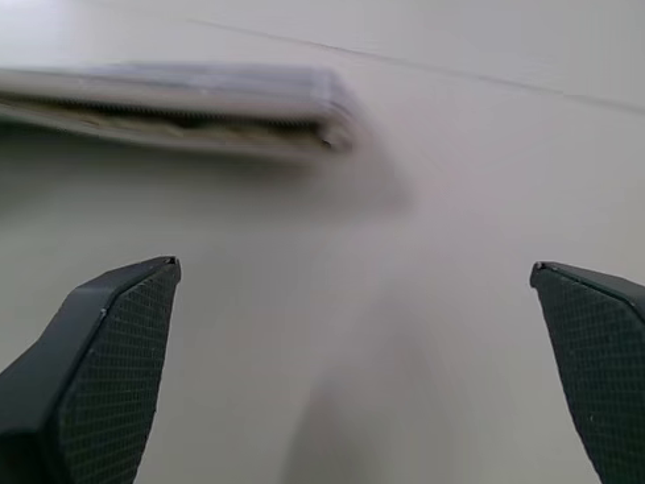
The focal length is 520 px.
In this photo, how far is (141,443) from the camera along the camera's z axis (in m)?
0.08

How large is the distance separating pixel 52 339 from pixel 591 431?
0.08m

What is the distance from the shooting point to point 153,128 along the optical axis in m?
0.19

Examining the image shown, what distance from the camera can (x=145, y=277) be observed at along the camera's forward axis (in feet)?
0.28

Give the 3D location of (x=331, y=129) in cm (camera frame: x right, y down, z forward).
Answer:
(0.3, -4.1, 19.0)

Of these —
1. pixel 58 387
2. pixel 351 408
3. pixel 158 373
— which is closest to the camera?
pixel 58 387

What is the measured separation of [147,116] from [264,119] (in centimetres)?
4.4

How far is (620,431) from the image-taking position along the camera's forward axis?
75 millimetres

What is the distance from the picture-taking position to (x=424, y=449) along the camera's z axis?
0.12 m

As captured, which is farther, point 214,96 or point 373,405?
point 214,96

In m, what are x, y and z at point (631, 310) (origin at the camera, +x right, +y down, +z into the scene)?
(0.043, 0.010, 0.074)

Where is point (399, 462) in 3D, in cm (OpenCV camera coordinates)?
(1.8, 5.1, 12.0)

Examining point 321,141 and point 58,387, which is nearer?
point 58,387

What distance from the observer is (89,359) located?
62 mm

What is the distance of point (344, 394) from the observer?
0.13 meters

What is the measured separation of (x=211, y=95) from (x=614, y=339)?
5.79 inches

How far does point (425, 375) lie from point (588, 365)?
5.7cm

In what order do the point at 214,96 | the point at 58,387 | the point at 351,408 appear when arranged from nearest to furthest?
the point at 58,387 < the point at 351,408 < the point at 214,96

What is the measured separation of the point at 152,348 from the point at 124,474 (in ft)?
0.07

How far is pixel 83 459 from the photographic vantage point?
0.06 metres

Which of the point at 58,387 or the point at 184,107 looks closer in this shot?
the point at 58,387

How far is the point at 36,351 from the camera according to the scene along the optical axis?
0.06 m
